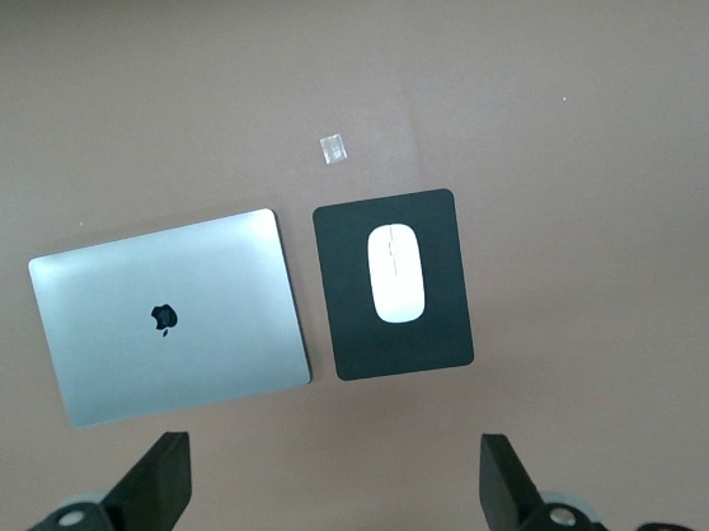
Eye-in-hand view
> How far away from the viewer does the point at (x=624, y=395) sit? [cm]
Close to 56.5cm.
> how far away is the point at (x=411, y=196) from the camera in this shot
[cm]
Around 55.9cm.
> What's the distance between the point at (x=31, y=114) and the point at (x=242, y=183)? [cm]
Straight line: 26.4cm.
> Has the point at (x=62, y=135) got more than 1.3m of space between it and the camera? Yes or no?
no
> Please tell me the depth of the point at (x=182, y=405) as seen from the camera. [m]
Depth: 0.596m.
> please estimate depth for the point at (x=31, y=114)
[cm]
Estimated at 58.2cm.
